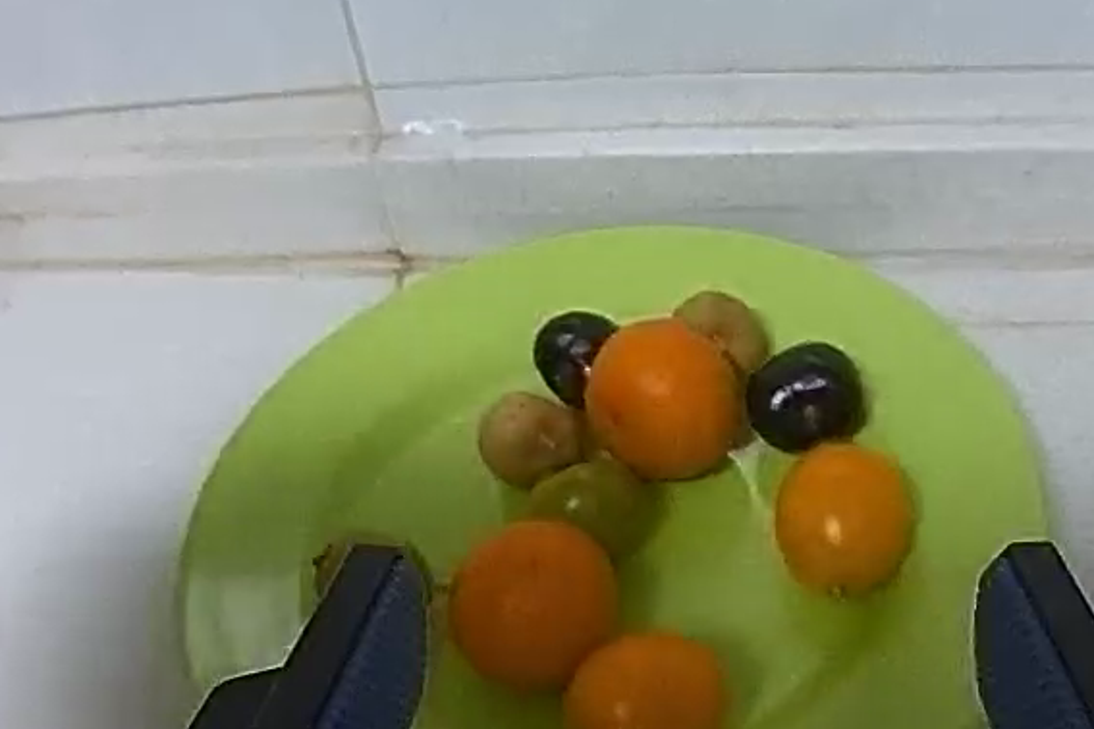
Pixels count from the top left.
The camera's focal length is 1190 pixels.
[INFO] foreground pick, the green plate at <849, 718> vs the green fruit at <602, 500>: The green plate.
[INFO] width across the large orange at <666, 413>: 4.1cm.
[INFO] the large orange at <666, 413> camera range: 29.0cm.
